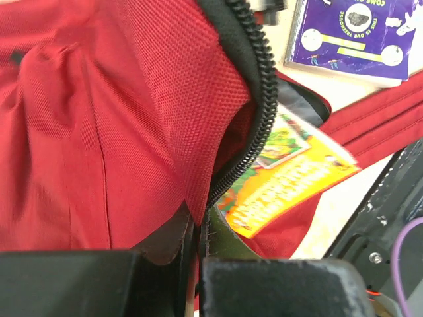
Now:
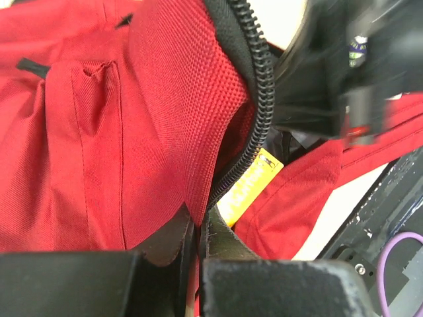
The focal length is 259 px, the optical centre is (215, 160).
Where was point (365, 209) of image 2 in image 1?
[376, 195]
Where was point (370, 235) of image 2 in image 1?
[384, 222]
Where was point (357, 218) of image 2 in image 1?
[369, 205]
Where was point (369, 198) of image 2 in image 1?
[380, 184]
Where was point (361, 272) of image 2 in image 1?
[377, 261]
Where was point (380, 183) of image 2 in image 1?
[391, 168]
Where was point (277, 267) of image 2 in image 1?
on the gripper
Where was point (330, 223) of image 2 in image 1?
[341, 212]
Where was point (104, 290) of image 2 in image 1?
on the gripper
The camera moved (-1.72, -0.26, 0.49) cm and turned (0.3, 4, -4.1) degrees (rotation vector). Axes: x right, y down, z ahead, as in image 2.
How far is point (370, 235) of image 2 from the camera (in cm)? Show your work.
Match in image 1: (384, 222)
Lens distortion: small
Without the rotation = (384, 222) rotated by (-0.3, -4, 4.1) degrees = (355, 232)
Shift in x = 355 - 370 = -15 px
Pixels from centre = 355 - 215 = 140 px
Depth = (focal length * move right - pixels from centre * move ahead) / shift = (259 * (-1.72) - 140 * 0.49) / (-15) = (-445.48 - 68.6) / (-15) = -514.08 / (-15) = 34.3 cm
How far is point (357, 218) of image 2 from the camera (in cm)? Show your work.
Match in image 1: (369, 205)
Lens distortion: small
Without the rotation = (369, 205) rotated by (-0.3, -4, 4.1) degrees = (342, 215)
Shift in x = 342 - 357 = -15 px
Pixels from centre = 342 - 215 = 127 px
Depth = (focal length * move right - pixels from centre * move ahead) / shift = (259 * (-1.72) - 127 * 0.49) / (-15) = (-445.48 - 62.23) / (-15) = -507.71 / (-15) = 33.8 cm
